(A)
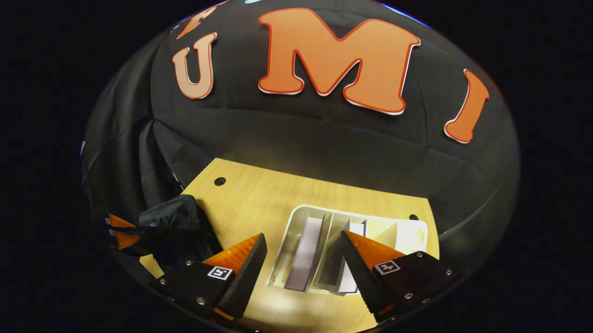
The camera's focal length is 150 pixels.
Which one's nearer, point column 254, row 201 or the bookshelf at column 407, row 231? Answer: The bookshelf at column 407, row 231.
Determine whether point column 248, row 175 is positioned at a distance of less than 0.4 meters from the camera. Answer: No.
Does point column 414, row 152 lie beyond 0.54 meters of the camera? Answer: No.
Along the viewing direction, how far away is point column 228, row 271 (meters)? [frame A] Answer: 0.07 meters.
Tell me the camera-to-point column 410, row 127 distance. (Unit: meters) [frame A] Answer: 0.30 meters.
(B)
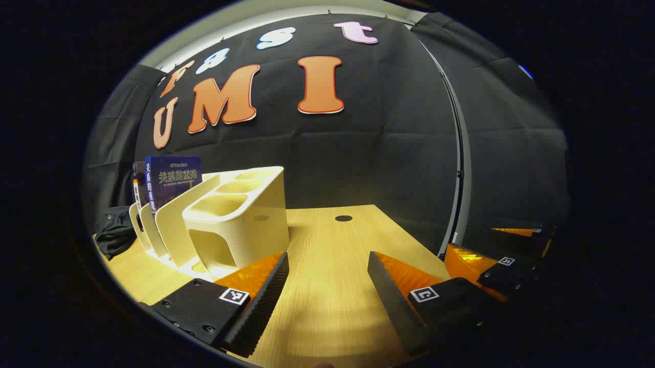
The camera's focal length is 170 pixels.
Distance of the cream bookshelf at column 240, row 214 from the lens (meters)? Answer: 0.17 meters.
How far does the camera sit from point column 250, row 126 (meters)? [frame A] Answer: 0.45 meters.
